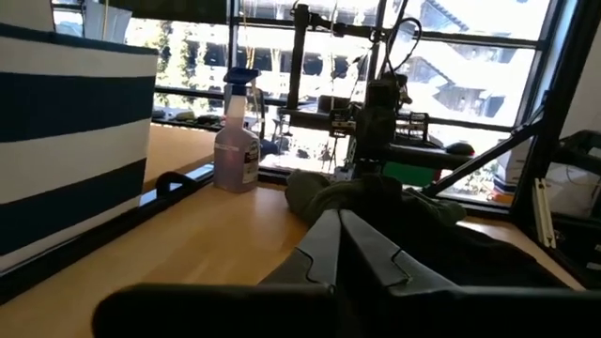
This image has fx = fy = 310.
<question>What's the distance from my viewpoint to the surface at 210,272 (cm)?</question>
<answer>About 39.6 centimetres</answer>
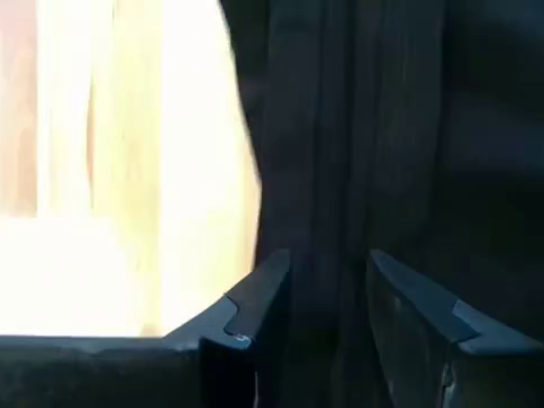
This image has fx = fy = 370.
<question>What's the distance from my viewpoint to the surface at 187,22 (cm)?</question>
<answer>About 16.1 centimetres</answer>
